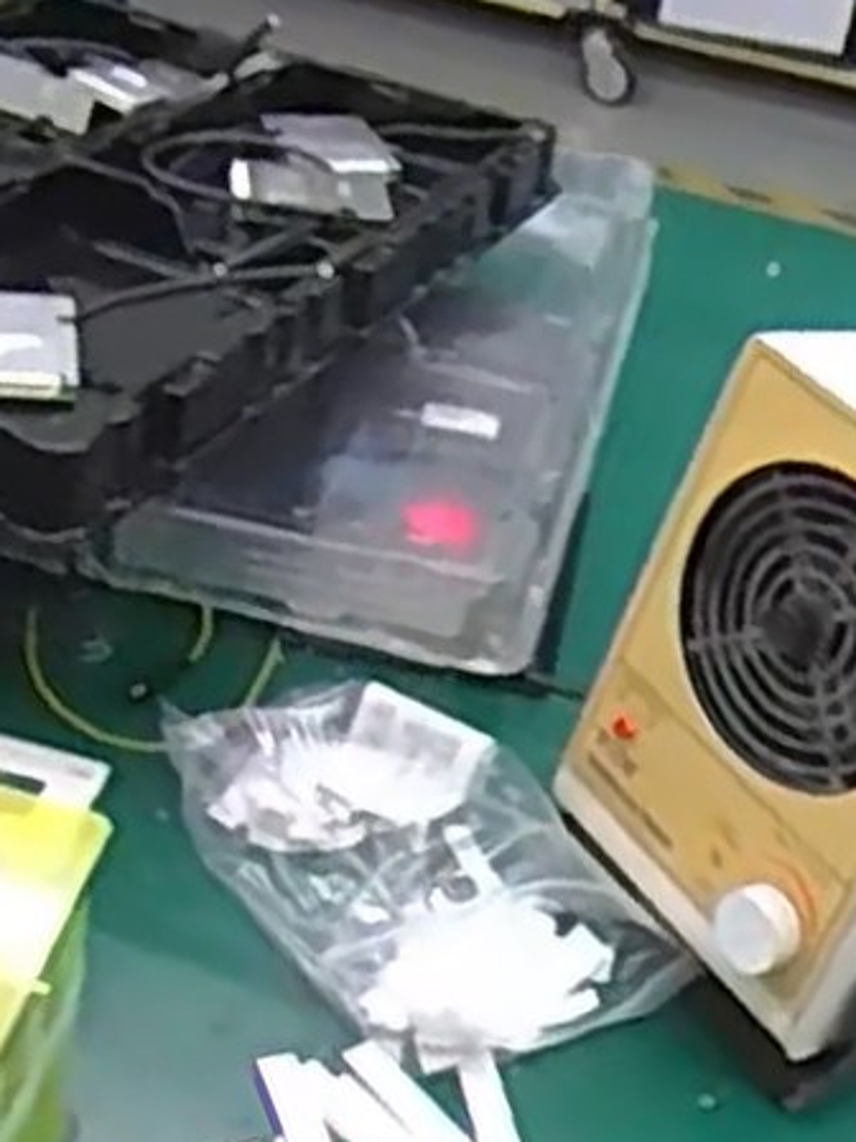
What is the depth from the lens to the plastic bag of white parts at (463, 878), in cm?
77.2
